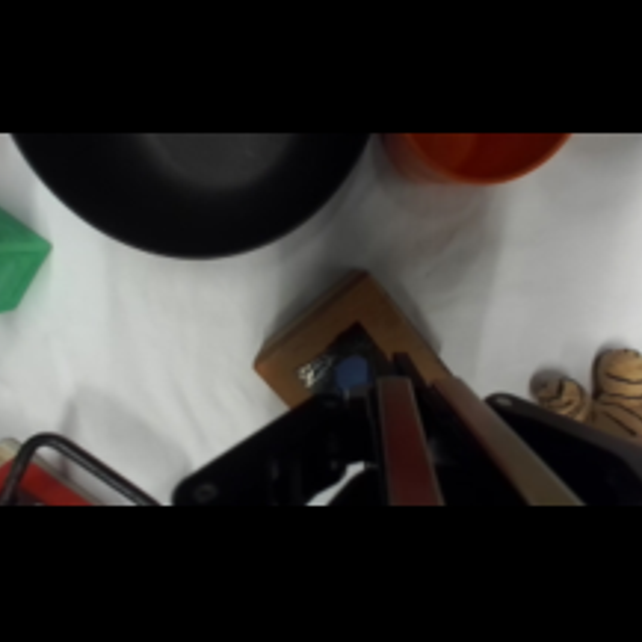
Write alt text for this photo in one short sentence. A gripper reaches over a brown block on a white cloth, with other objects scattered around it.
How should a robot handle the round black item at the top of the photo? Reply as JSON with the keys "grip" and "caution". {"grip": "Pinch the rim firmly from one side", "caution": "Keep it level and lift slowly so it does not tip"}
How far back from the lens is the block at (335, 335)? 20.7 centimetres
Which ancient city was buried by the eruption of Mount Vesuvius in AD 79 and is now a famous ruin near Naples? The city was Pompeii.
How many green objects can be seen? Just one
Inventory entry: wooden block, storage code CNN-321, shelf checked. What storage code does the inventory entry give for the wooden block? CNN-321
